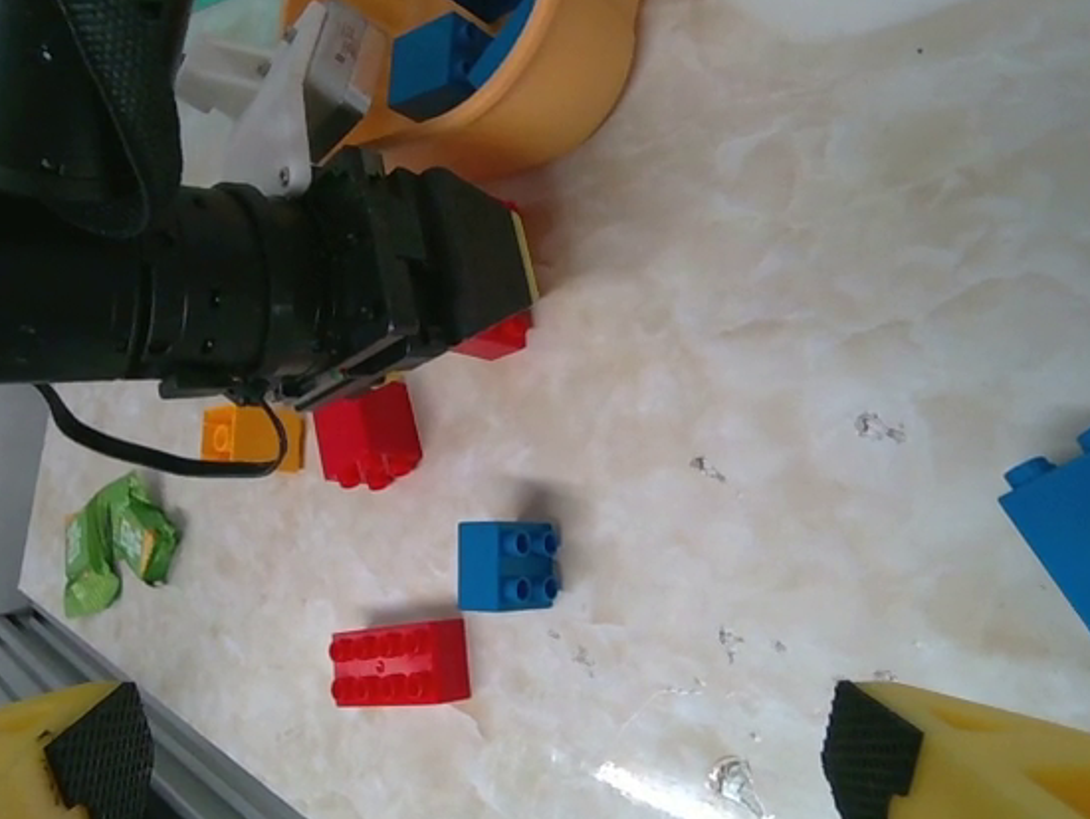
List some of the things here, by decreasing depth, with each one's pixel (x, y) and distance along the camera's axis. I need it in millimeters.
1. green candy wrapper: [121, 524]; 498 mm
2. blue toy block: [433, 62]; 320 mm
3. blue toy block: [504, 568]; 272 mm

